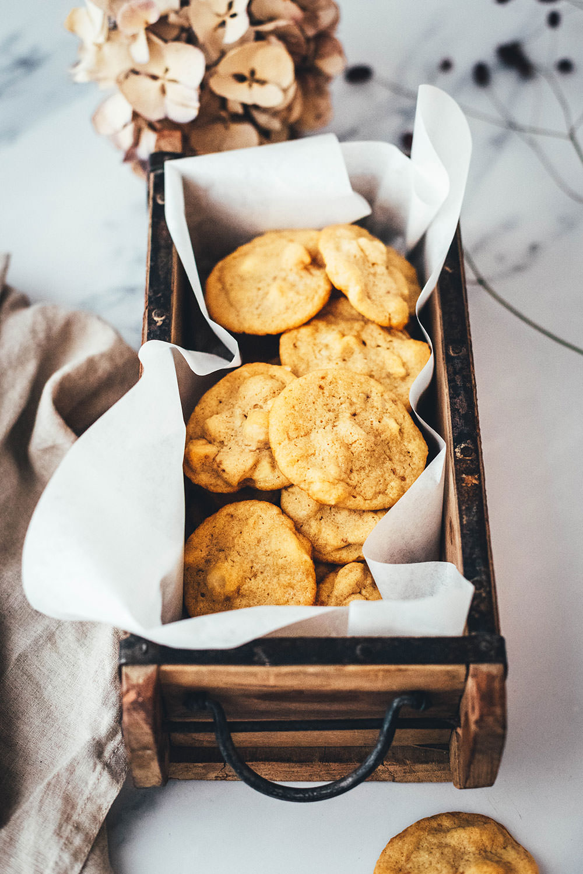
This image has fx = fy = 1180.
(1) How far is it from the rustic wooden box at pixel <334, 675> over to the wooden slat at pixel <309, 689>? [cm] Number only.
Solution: 1.4
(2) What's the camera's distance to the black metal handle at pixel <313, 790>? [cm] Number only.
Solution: 45.8
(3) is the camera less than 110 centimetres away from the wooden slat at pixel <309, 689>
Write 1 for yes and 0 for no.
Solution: 1
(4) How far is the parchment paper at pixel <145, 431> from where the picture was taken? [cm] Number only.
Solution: 50.5
